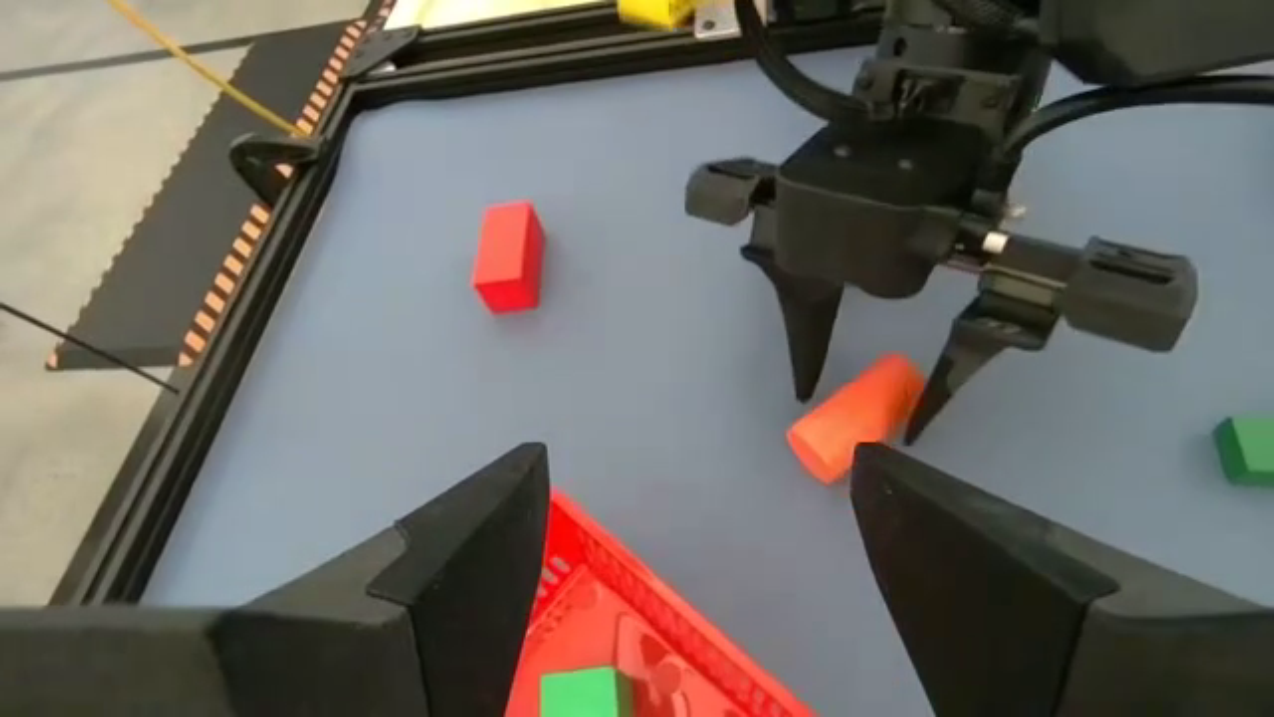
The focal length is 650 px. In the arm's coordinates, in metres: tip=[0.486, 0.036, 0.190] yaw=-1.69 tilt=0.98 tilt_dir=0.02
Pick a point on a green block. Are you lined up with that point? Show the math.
Green block: pixel (1245, 431)
Spot straight below the gripper: (749, 645)
Gap right in the picture ≈ 0.200 m
Gap up in the picture ≈ 0.078 m
Picture right, in the arm's axes = (cos(yaw), sin(yaw)) = (cos(-1.69), sin(-1.69)) = (-0.119, -0.993)
Picture up, in the arm's axes = (-sin(yaw), cos(yaw)) = (0.993, -0.119)
Move = gap right × picture right + gap up × picture up = 0.200 × (-0.119, -0.993) + 0.078 × (0.993, -0.119) = (0.054, -0.208) m
Goal = tip + move = (0.486, 0.036) + (0.054, -0.208) = (0.540, -0.172) m
Length of the move = √(0.054² + (-0.208)²) = 0.215 m
Lined up (within 0.02 m)? 0.215 ≥ 0.02, so no
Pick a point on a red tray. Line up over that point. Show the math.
Red tray: pixel (612, 620)
Spot straight below the gripper: (749, 645)
Gap right in the picture ≈ -0.060 m
Gap up in the picture ≈ 0.023 m
Picture right, in the arm's axes = (cos(yaw), sin(yaw)) = (cos(-1.69), sin(-1.69)) = (-0.119, -0.993)
Picture up, in the arm's axes = (-sin(yaw), cos(yaw)) = (0.993, -0.119)
Move = gap right × picture right + gap up × picture up = -0.060 × (-0.119, -0.993) + 0.023 × (0.993, -0.119) = (0.030, 0.057) m
Goal = tip + move = (0.486, 0.036) + (0.030, 0.057) = (0.516, 0.093) m
Length of the move = √(0.030² + 0.057²) = 0.064 m
Lined up already (within 0.02 m)? 0.064 ≥ 0.02, so no
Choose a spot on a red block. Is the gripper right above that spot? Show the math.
Red block: pixel (510, 247)
Spot straight below the gripper: (749, 645)
Gap right in the picture ≈ -0.116 m
Gap up in the picture ≈ 0.218 m
Picture right, in the arm's axes = (cos(yaw), sin(yaw)) = (cos(-1.69), sin(-1.69)) = (-0.119, -0.993)
Picture up, in the arm's axes = (-sin(yaw), cos(yaw)) = (0.993, -0.119)
Move = gap right × picture right + gap up × picture up = -0.116 × (-0.119, -0.993) + 0.218 × (0.993, -0.119) = (0.230, 0.089) m
Goal = tip + move = (0.486, 0.036) + (0.230, 0.089) = (0.716, 0.125) m
Length of the move = √(0.230² + 0.089²) = 0.247 m
Lined up (within 0.02 m)? 0.247 ≥ 0.02, so no
